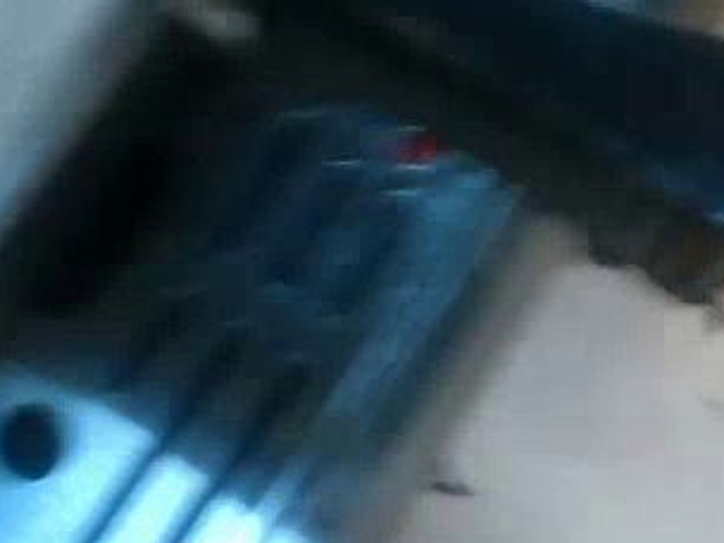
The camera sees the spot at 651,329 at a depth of 0.39 m.
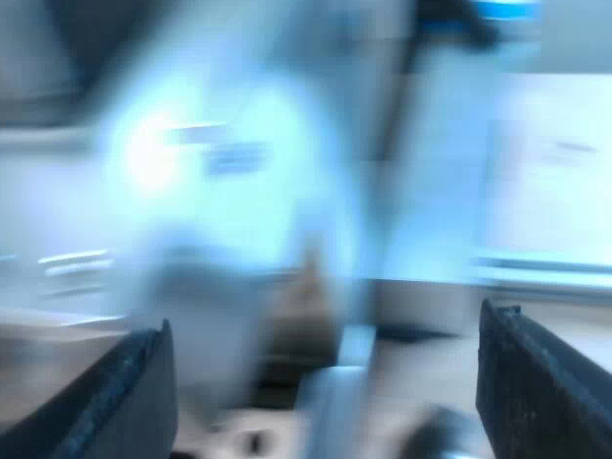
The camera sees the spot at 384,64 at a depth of 0.58 m.
